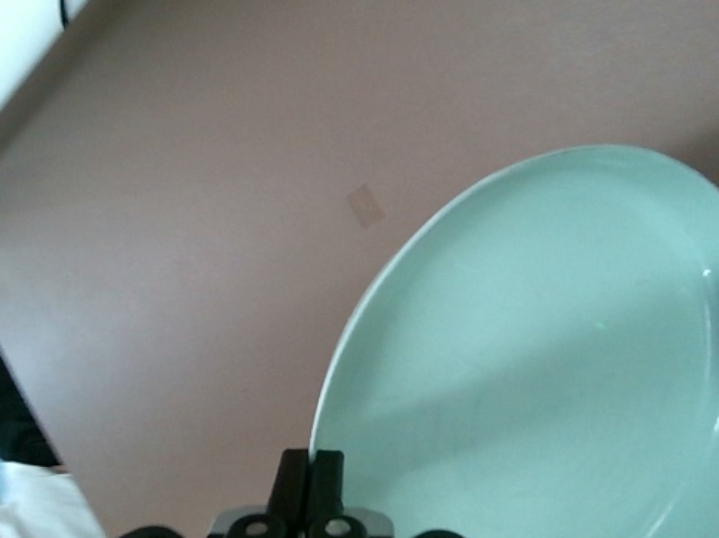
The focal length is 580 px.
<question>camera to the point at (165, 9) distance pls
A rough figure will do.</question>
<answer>about 47 cm</answer>
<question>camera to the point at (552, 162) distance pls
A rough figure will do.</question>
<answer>about 16 cm</answer>
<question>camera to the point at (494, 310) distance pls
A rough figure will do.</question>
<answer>about 18 cm</answer>
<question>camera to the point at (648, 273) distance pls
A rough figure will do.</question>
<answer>about 19 cm</answer>
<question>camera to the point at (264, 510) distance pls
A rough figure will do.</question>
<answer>about 13 cm</answer>
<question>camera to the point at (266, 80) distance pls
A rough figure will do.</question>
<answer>about 44 cm</answer>
